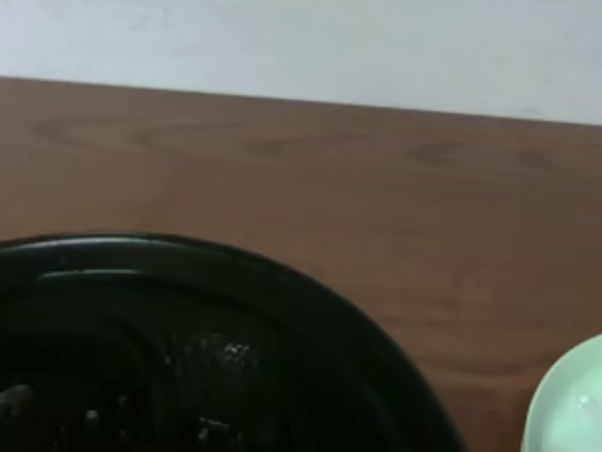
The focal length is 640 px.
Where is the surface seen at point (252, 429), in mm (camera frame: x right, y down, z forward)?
(-21, 91, 297)

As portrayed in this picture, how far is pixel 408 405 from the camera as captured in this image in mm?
292

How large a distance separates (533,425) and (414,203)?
0.221 meters

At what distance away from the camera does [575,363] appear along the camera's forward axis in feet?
0.962

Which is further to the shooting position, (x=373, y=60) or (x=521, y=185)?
(x=373, y=60)

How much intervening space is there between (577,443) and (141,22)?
0.504m

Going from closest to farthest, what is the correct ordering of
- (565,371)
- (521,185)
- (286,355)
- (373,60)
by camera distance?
(565,371) → (286,355) → (521,185) → (373,60)

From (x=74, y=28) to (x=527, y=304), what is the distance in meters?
0.483

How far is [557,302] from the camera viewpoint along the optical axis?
1.226ft

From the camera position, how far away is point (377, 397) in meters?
0.304

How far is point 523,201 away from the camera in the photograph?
0.468 meters

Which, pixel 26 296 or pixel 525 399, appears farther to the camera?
pixel 26 296

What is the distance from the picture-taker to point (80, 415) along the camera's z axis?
304mm

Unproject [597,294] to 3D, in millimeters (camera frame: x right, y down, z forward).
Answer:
(181, 42, 381)

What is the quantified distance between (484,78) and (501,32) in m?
0.044

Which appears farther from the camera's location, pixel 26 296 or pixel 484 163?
pixel 484 163

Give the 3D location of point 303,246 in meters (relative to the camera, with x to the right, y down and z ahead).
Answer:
(0.003, 0.013, 0.418)

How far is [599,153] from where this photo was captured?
1.756 feet

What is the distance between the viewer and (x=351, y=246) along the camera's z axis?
419 millimetres

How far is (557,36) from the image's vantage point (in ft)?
1.793

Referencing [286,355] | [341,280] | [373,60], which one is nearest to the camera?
[286,355]

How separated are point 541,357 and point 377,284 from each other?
0.336 ft

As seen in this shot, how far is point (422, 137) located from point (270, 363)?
29.5cm
